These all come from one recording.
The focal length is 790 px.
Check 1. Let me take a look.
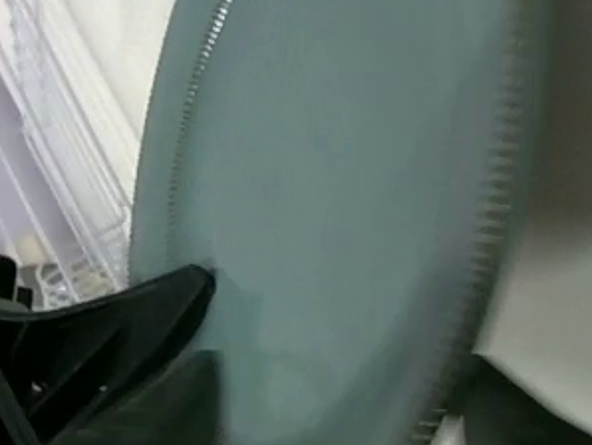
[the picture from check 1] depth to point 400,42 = 18.3 cm
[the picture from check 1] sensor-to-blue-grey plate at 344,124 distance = 20.6 cm
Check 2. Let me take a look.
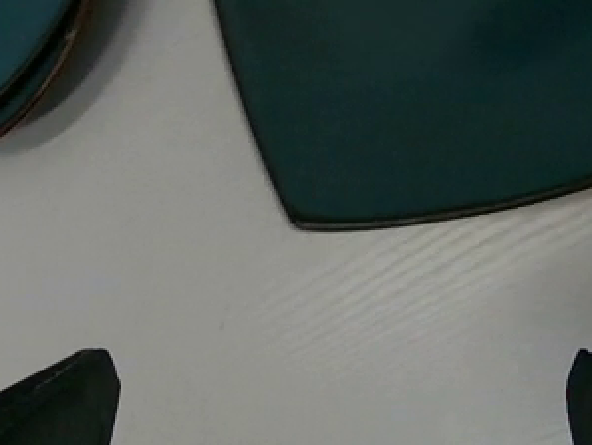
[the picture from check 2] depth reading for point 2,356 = 38.9 cm
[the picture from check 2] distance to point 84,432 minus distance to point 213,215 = -18.8 cm
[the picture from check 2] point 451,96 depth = 23.6 cm
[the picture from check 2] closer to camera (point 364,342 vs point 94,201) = point 364,342
